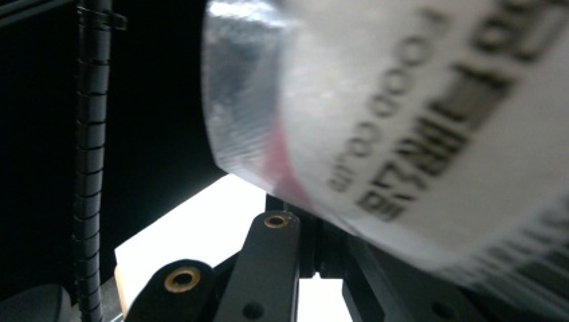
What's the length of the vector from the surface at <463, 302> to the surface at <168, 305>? The distance separating the surface at <463, 302> and the surface at <168, 305> is roughly 6.5 cm.
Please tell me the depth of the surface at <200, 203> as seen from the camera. The surface at <200, 203> sits 42.4 cm from the camera.
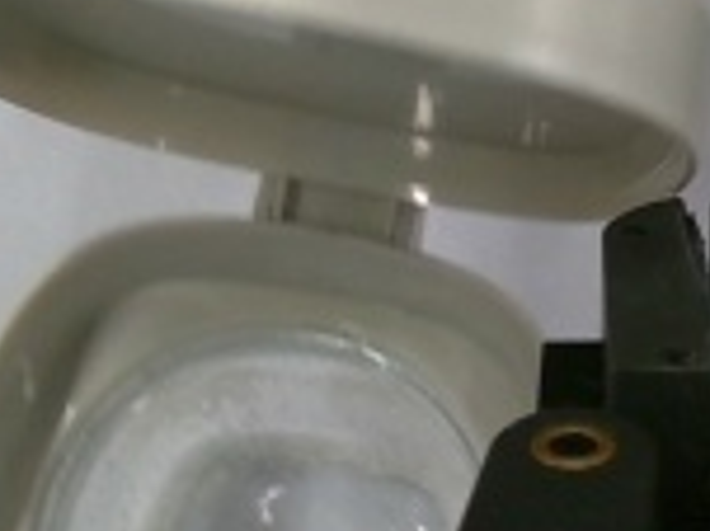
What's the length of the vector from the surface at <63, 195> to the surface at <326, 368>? The distance separating the surface at <63, 195> and the surface at <326, 368> is roughly 12.5 cm.
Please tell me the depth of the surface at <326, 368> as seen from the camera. The surface at <326, 368> sits 15.6 cm from the camera.
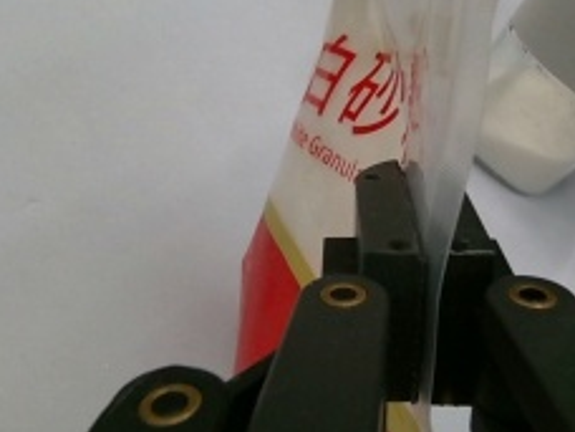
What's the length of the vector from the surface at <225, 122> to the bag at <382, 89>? The distance separating the surface at <225, 122> and the bag at <382, 89> is roughly 13.8 cm.
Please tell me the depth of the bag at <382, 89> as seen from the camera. The bag at <382, 89> sits 11.9 cm from the camera.
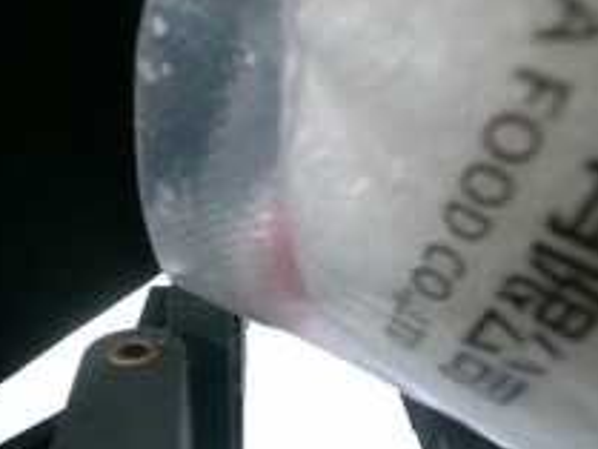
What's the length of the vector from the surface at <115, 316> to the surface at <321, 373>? The distance separating the surface at <115, 316> and the surface at <321, 373> is roughly 17.4 cm.
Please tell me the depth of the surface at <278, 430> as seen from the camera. The surface at <278, 430> sits 31.0 cm from the camera.
